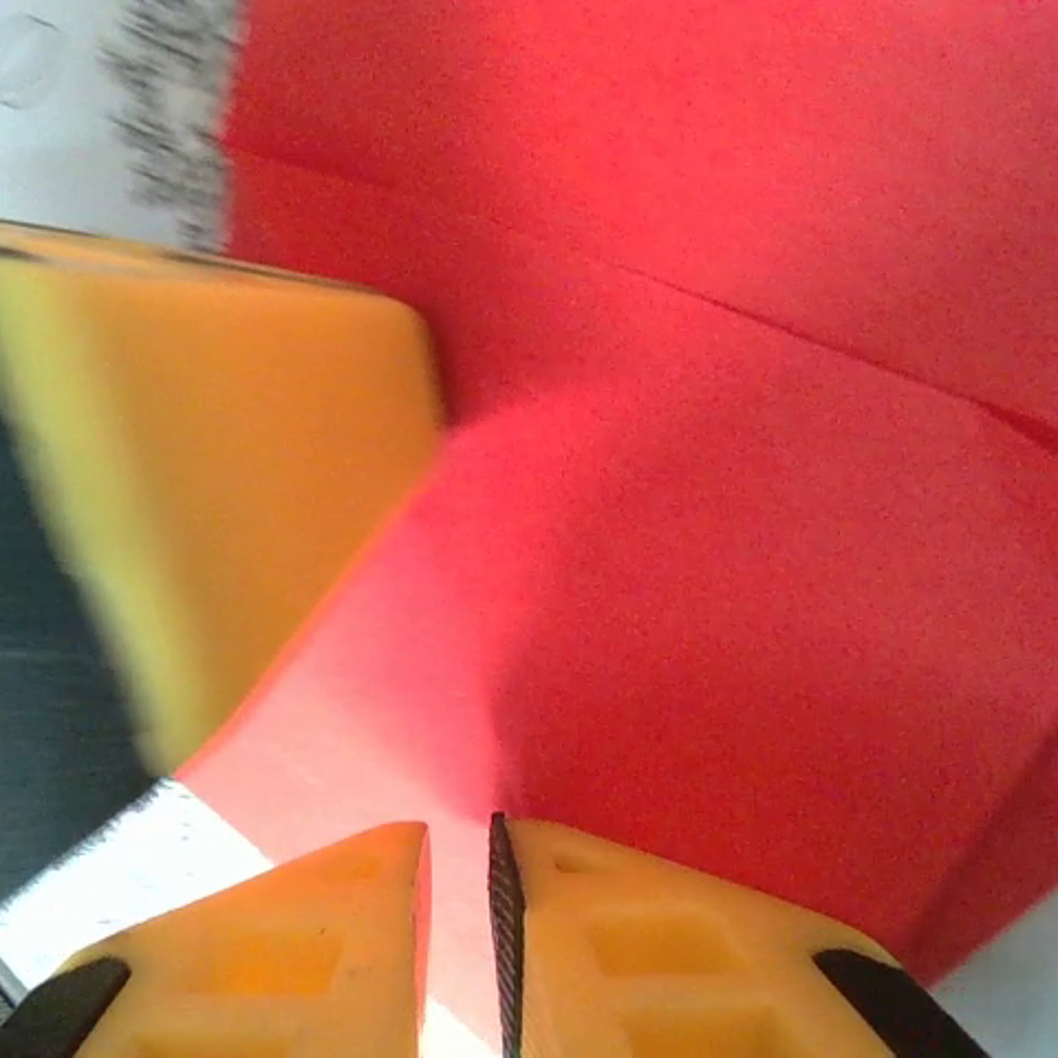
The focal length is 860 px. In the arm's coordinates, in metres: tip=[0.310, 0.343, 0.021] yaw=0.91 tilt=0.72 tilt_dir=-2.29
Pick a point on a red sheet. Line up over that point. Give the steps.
Red sheet: pixel (754, 589)
Going straight down, the gripper lands at: (503, 823)
Offset right in the image ≈ 0.025 m
Offset up in the image ≈ 0.037 m
Image right, in the arm's axes = (cos(yaw), sin(yaw)) = (cos(0.91), sin(0.91)) = (0.614, 0.790)
Image up, in the arm's axes = (-sin(yaw), cos(yaw)) = (-0.790, 0.614)
Move = offset right × image right + offset up × image up = 0.025 × (0.614, 0.790) + 0.037 × (-0.790, 0.614) = (-0.014, 0.042) m
New position = tip + move = (0.310, 0.343) + (-0.014, 0.042) = (0.296, 0.385) m
Distance to move = √((-0.014)² + 0.042²) = 0.044 m
Lined up before the move (within 0.02 m)? 0.044 ≥ 0.02, so no
